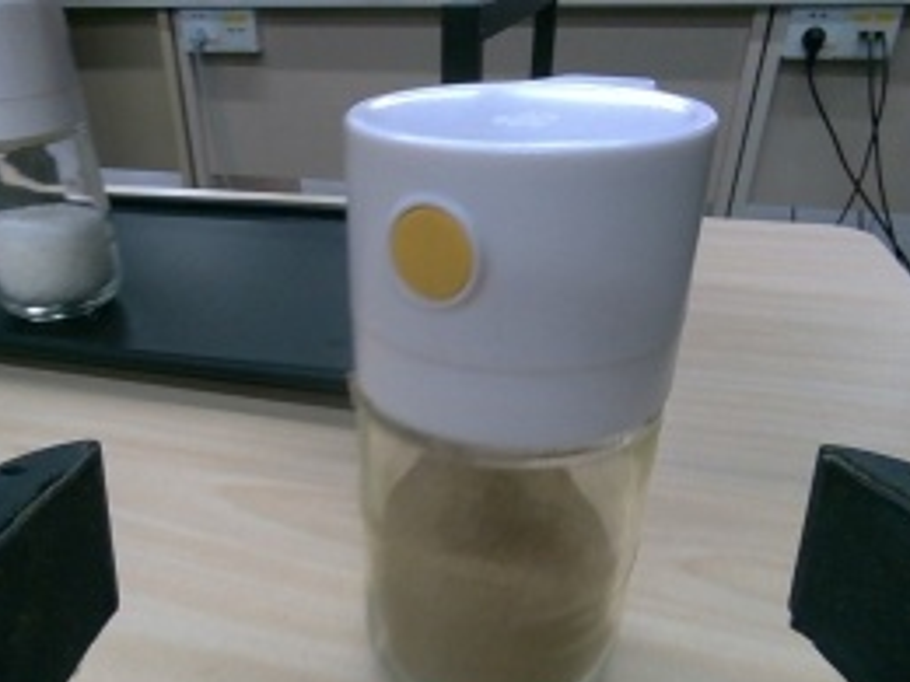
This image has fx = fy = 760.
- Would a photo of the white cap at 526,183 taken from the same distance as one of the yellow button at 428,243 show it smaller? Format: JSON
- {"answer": "no"}
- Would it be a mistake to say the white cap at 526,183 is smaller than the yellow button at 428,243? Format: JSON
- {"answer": "yes"}
